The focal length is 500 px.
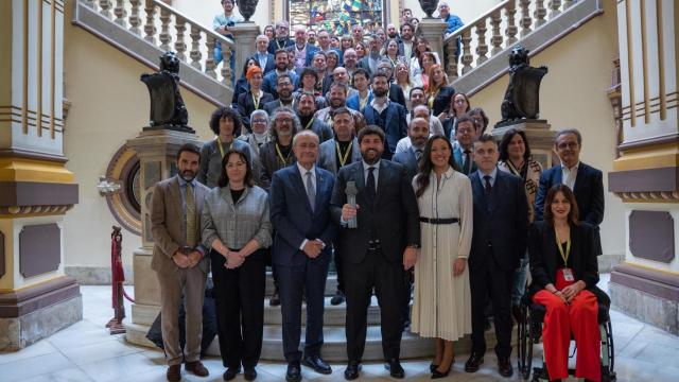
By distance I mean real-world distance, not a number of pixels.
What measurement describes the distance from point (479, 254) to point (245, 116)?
3.59 metres

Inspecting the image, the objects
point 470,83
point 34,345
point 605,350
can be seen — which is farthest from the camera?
point 470,83

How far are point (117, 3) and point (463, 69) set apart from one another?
19.3 ft

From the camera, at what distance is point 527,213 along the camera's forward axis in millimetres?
3779

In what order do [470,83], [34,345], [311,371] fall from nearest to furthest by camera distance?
[311,371] < [34,345] < [470,83]

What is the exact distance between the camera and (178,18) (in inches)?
328

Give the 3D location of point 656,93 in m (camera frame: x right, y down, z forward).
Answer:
(3.21, -0.98, 5.04)

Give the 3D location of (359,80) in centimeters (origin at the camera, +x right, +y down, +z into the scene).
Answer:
(23, -131, 588)

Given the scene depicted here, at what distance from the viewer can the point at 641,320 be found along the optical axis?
507 centimetres

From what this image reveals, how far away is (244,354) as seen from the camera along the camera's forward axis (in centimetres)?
375

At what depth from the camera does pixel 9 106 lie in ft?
16.0

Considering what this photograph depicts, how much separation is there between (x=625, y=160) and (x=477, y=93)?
3154 mm

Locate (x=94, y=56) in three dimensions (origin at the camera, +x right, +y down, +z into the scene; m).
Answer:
(-4.10, -2.25, 8.34)

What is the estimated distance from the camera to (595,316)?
126 inches

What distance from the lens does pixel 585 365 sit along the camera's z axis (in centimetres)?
321

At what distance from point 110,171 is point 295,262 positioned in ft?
19.8

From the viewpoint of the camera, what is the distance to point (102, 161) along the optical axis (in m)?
8.48

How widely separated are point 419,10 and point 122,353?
11.4 metres

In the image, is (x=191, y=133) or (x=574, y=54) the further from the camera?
(x=574, y=54)

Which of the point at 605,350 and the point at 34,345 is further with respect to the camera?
the point at 34,345

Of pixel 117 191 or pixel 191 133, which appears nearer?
pixel 191 133

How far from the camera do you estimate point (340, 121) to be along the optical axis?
4355 millimetres

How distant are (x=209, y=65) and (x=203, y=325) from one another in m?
5.29
